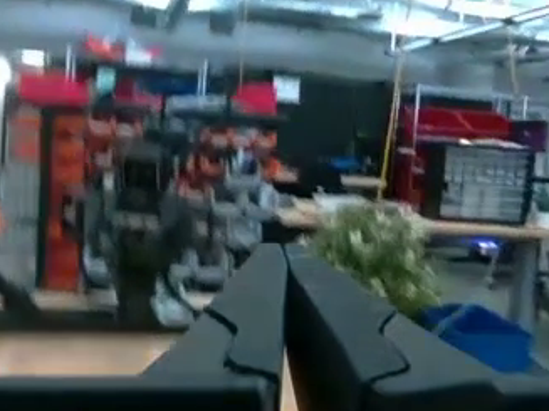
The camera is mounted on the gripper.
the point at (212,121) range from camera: 264.8 centimeters.
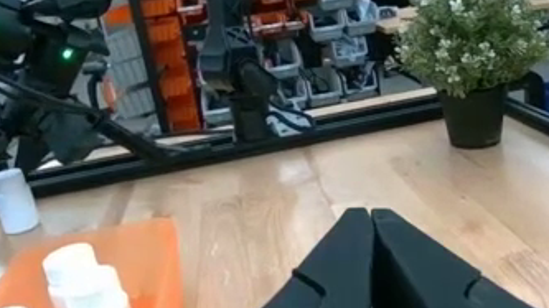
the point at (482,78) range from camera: 60.3 centimeters.
